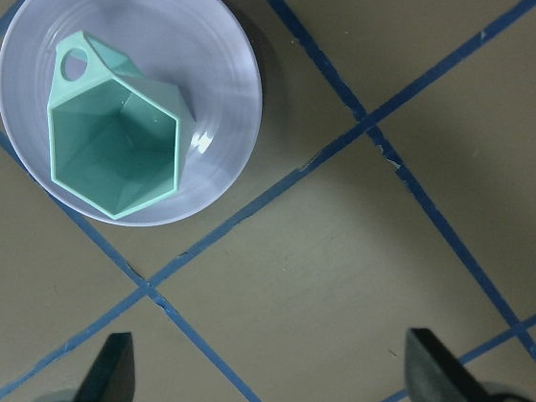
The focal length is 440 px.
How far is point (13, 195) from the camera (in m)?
0.392
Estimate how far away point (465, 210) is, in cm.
36.8
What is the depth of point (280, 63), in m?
0.341
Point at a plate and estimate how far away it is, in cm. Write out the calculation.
Location: (155, 13)
Edge pixels: (16, 148), (245, 34)
Size in pixels = √((245 − 16)² + (148 − 34)²) = 256 px
Real size ≈ 20.0 cm
Depth = focal length × real size ÷ size in pixels = 440 × 20.0 ÷ 256 = 34.4 cm
